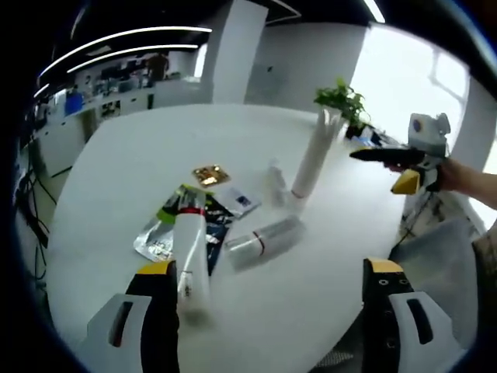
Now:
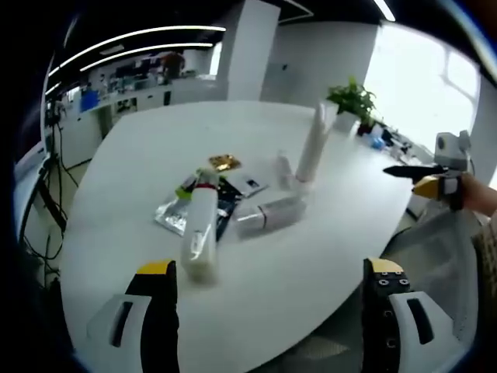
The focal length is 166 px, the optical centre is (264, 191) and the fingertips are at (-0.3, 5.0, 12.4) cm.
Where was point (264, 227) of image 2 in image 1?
[261, 255]
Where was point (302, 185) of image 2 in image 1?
[298, 201]
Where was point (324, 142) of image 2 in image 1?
[326, 152]
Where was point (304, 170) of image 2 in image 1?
[301, 184]
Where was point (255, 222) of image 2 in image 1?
[250, 250]
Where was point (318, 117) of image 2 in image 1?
[322, 125]
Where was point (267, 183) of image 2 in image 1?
[260, 200]
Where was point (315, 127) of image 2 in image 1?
[318, 135]
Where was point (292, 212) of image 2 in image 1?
[291, 236]
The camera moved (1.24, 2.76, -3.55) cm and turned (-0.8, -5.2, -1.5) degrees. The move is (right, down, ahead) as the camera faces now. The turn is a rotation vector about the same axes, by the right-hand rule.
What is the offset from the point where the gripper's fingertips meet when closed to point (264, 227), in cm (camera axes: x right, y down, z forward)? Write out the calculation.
Match in image 1: (261, 255)
Lens distortion: too large to triangulate
Depth ≈ 24.2 cm
Right of the camera = (x − centre x) × depth / focal length = (264 − 264) × 24.2 / 166 = 0.0 cm
Down from the camera = (y − centre y) × depth / focal length = (227 − 191) × 24.2 / 166 = 5.2 cm
From the fingertips = (right, down, depth) − fingertips = (0.0, 5.2, 24.2) − (-0.3, 5.0, 12.4) = (0.3, 0.2, 11.8) cm
Between the fingers? no
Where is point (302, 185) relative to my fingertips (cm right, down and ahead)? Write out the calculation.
Match in image 1: (298, 201)
Lens distortion: small
Without the rotation = (298, 201) rotated by (0.8, 5.2, 1.5) degrees = (314, 200)
Disparity in y = 200 − 185 = 15 px
Pixels from centre = 200 − 191 = 9 px
Depth = (focal length × move down − pixels from centre × move ahead) / disparity = (166 × 2.76 − 9 × (-3.55)) / 15 = (458.16 − (-31.95)) / 15 = 490.11 / 15 = 32.7 cm
Right of the camera ≈ 7.7 cm
Down from the camera ≈ -1.2 cm
From the fingertips = (right, down, depth) − fingertips = (7.7, -1.2, 32.7) − (-0.3, 5.0, 12.4) = (8.0, -6.2, 20.3) cm
Between the fingers? no
